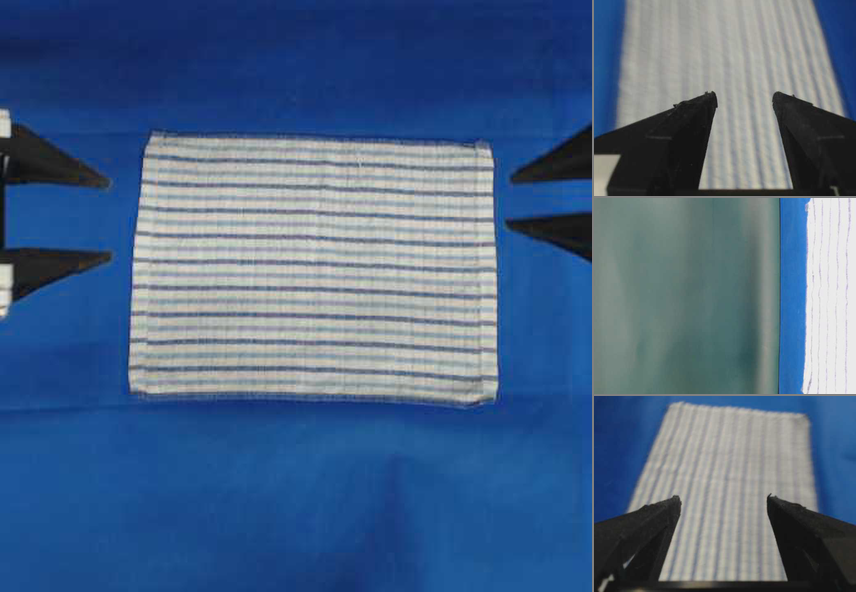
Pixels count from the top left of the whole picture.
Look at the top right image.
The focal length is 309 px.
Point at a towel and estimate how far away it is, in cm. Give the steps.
Position in the image: (723, 53)
Endpoints: (620, 78), (834, 78)
Span in the image = 834 - 620 = 214 px
True span ≈ 27.8 cm
Depth = focal length * true span / span in the image = 309 * 27.8 / 214 = 40.1 cm
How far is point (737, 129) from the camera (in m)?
0.364
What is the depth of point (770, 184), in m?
0.333
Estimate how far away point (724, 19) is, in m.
0.450
